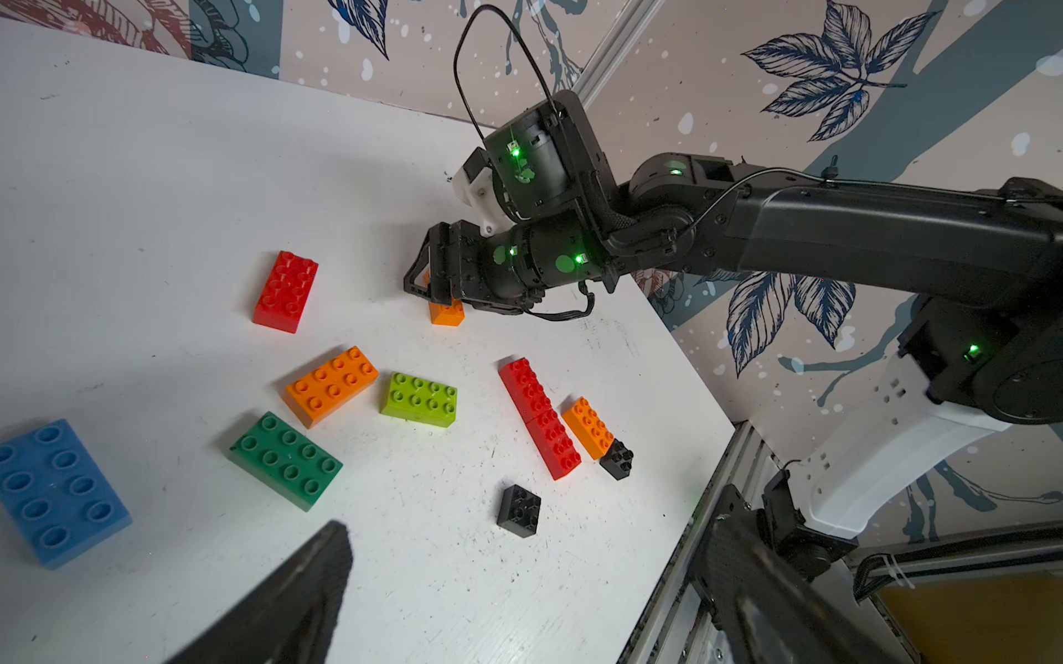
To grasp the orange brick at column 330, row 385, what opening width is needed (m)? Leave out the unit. 0.034
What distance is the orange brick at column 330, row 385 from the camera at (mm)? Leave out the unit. 294
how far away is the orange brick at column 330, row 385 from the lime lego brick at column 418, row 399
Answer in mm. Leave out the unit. 72
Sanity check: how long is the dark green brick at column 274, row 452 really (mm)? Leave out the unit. 62
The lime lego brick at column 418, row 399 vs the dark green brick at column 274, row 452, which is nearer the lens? dark green brick
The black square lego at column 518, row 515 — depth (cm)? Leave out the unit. 33.4
